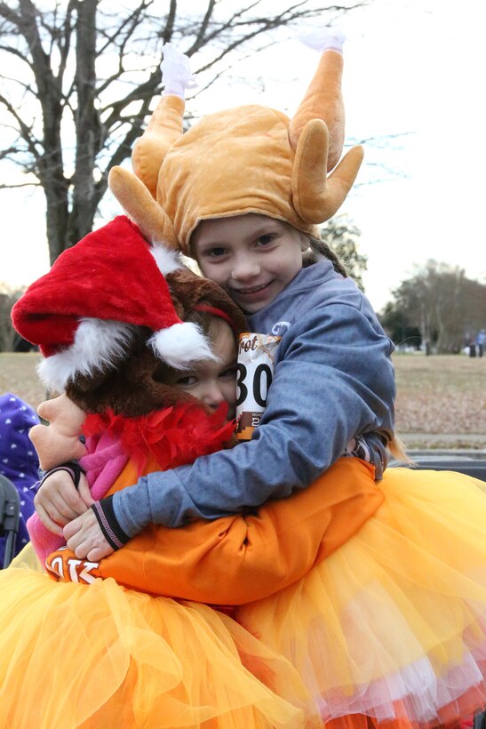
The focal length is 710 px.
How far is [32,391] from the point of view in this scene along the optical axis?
1369cm

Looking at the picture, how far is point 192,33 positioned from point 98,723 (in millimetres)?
6393

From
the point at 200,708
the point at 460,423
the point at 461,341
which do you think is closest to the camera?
the point at 200,708

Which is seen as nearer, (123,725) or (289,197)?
(123,725)

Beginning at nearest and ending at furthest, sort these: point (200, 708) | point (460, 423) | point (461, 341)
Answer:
point (200, 708), point (460, 423), point (461, 341)

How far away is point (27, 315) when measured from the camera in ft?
5.72

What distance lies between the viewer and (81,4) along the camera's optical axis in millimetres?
6234

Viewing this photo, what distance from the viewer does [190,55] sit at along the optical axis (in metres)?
6.69

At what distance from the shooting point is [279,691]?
1615 millimetres

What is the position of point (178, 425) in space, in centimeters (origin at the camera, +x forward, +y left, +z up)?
(173, 16, -15)

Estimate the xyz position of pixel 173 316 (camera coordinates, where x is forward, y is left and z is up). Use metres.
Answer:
(1.76, 0.17, 0.12)

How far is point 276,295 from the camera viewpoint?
80.6 inches

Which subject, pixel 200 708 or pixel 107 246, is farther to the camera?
pixel 107 246

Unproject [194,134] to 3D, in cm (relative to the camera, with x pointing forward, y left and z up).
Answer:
(206, 14, 67)

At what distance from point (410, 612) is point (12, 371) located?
1868 cm

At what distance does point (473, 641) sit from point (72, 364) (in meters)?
1.19

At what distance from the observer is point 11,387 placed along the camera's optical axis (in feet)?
48.2

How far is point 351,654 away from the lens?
1649 mm

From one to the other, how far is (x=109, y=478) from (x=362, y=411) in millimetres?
655

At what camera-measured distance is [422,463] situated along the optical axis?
5523 mm

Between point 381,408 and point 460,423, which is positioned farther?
point 460,423

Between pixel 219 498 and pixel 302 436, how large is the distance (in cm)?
24

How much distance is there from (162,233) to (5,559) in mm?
1631
